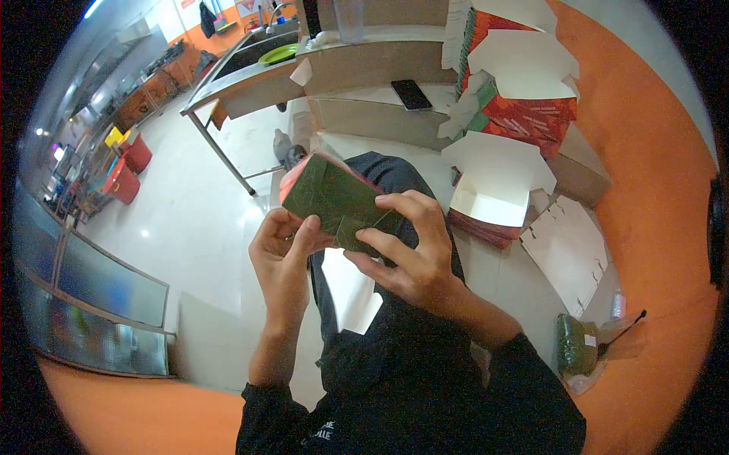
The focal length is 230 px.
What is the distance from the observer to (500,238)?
1.643ft

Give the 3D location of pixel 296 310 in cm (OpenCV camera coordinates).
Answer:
(-7.8, 8.5, 22.8)

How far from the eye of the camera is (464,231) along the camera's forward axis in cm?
54.3

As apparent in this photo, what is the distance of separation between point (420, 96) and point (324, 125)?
1.118ft

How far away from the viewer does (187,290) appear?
110.8 centimetres

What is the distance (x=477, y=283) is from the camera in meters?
0.505

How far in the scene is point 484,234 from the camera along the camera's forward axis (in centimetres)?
51.4

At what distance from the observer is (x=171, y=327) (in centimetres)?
95.9

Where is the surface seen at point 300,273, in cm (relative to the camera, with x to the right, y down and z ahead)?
(-6.7, 4.1, 21.6)

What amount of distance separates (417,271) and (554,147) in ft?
1.558

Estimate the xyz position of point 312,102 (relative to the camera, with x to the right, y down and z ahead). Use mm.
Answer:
(-185, -416, 650)

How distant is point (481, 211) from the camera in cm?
50.3

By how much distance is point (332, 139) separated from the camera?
73.9 centimetres

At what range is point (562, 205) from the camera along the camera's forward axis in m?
0.576
